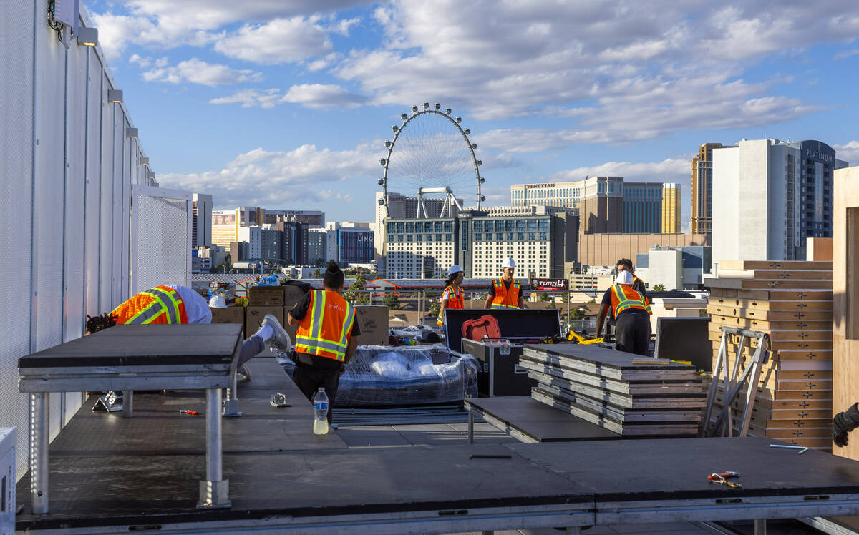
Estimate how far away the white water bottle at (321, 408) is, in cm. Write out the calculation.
Edge pixels: (320, 387), (320, 435)
Actual size ≈ 28.2 cm
Size in pixels = 435 - 387 = 48 px
Focal length ≈ 750 px
Depth = focal length * actual size / size in pixels = 750 * 28.2 / 48 = 440.6 cm
